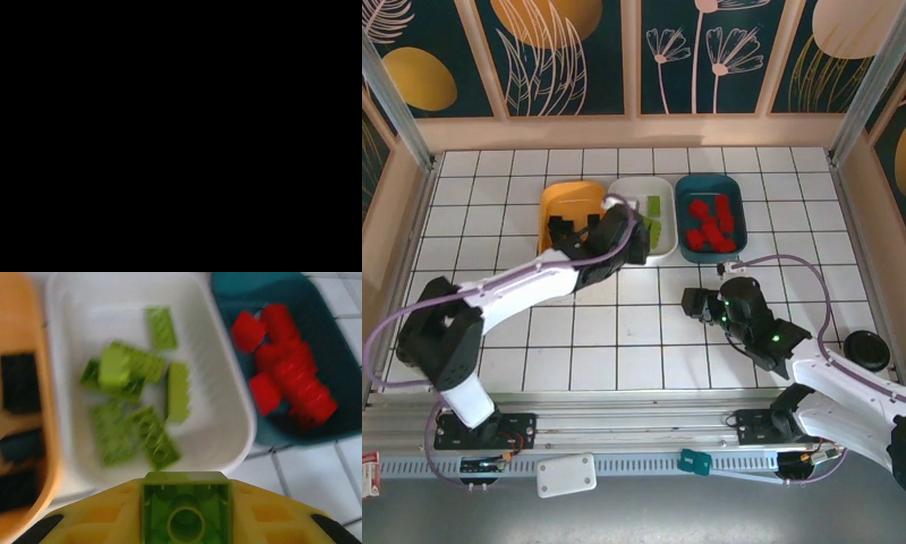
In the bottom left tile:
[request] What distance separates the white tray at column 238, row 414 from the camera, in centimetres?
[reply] 21.7 centimeters.
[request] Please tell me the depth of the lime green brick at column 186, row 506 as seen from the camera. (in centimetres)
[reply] 7.7 centimeters.
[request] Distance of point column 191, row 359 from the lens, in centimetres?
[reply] 28.3 centimeters.
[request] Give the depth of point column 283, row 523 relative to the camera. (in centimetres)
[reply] 6.0 centimeters.
